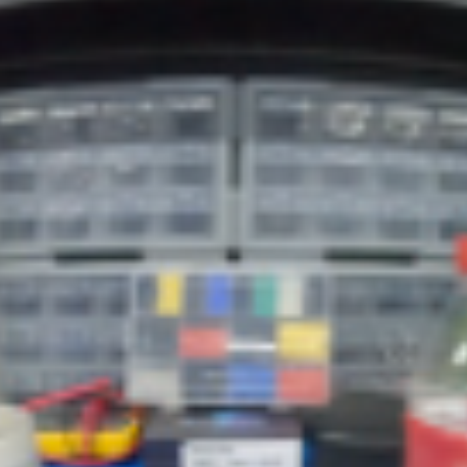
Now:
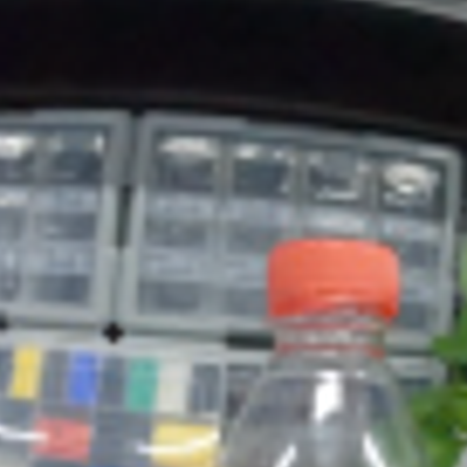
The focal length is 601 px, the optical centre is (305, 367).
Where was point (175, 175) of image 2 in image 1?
[275, 128]
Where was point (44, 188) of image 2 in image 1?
[164, 144]
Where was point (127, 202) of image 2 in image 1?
[237, 152]
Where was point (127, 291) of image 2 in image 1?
[244, 223]
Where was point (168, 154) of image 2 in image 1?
[268, 111]
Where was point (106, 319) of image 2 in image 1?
[227, 246]
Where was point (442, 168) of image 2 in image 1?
out of view
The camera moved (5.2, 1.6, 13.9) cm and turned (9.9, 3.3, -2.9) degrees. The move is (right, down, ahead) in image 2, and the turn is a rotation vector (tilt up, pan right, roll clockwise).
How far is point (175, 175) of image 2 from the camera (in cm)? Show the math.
Same point in image 1: (275, 128)
Lens distortion: too large to triangulate
Depth by eye: about 46.6 cm
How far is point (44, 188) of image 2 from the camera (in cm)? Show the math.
Same point in image 1: (164, 144)
Lens distortion: too large to triangulate
Depth by eye: about 45.6 cm
